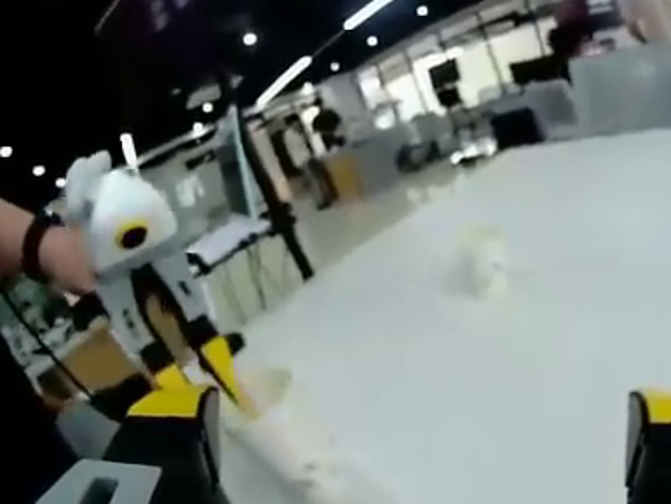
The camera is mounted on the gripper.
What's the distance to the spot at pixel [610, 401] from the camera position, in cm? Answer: 21.2
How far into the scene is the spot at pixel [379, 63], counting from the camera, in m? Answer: 5.280
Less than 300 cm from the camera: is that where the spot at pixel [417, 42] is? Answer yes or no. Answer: no
